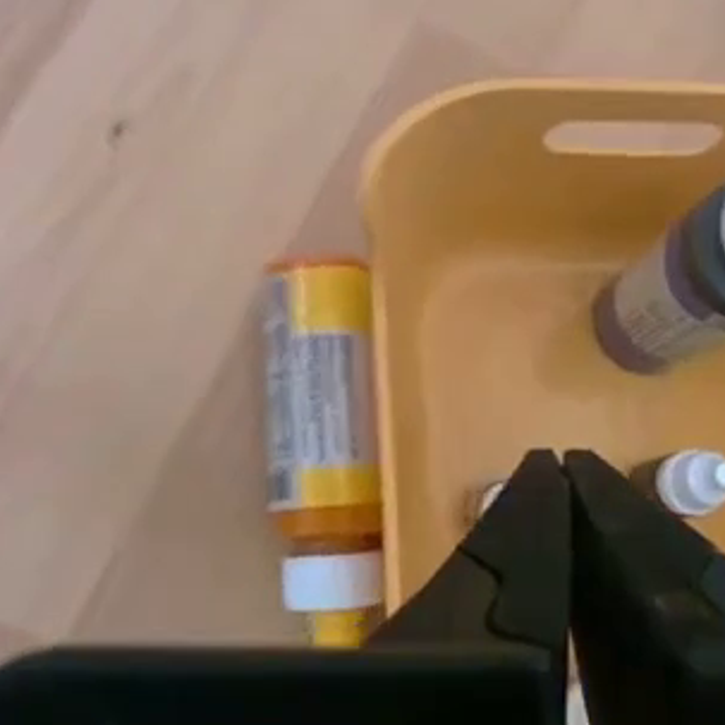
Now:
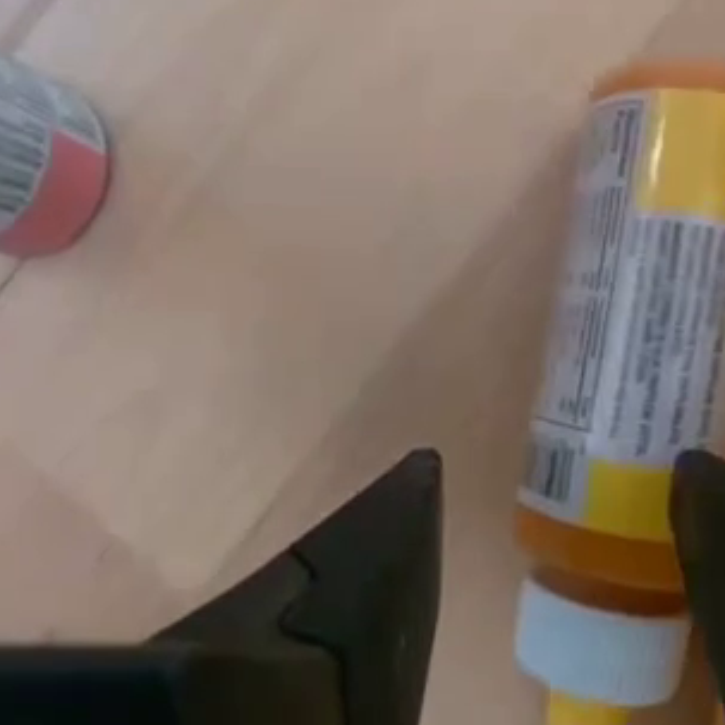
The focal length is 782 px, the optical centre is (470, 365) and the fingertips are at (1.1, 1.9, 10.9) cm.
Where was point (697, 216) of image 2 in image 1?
[326, 330]
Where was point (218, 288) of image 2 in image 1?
[46, 437]
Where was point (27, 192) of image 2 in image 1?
out of view
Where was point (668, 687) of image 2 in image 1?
[380, 592]
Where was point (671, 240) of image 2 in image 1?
[314, 345]
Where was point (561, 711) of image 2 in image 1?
[322, 627]
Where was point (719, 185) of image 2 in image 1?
[335, 312]
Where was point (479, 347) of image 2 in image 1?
[227, 436]
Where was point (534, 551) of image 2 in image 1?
[284, 535]
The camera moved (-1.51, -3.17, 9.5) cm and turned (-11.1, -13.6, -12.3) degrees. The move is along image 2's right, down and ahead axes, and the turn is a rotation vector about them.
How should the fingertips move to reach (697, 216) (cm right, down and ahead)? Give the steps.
In image 1: (326, 330)
Lens distortion: small
Without the rotation = (326, 330) rotated by (11.1, 13.6, 12.3) degrees = (538, 166)
Shift in x = 538 - 697 = -159 px
Pixels from centre = 538 - 470 = 68 px
Depth = (focal length * move right - pixels from centre * move ahead) / shift = (782 * (-1.51) - 68 * 9.5) / (-159) = (-1180.82 - 646) / (-159) = -1826.82 / (-159) = 11.5 cm
Right of the camera = (x - centre x) * depth / focal length = (697 - 470) * 11.5 / 782 = 3.3 cm
Down from the camera = (y - centre y) * depth / focal length = (216 - 365) * 11.5 / 782 = -2.2 cm
From the fingertips = (right, down, depth) - fingertips = (3.3, -2.2, 11.5) - (1.1, 1.9, 10.9) = (2.2, -4.1, 0.6) cm
Between the fingers? no
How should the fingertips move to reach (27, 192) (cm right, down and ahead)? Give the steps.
In image 1: out of view, so can't triangulate
Depth by eye ~ 12.9 cm
Right of the camera = (x - centre x) * depth / focal length = (27 - 470) * 12.9 / 782 = -7.3 cm
Down from the camera = (y - centre y) * depth / focal length = (192 - 365) * 12.9 / 782 = -2.9 cm
From the fingertips = (right, down, depth) - fingertips = (-7.3, -2.9, 12.9) - (1.1, 1.9, 10.9) = (-8.4, -4.8, 2.0) cm
Between the fingers? no
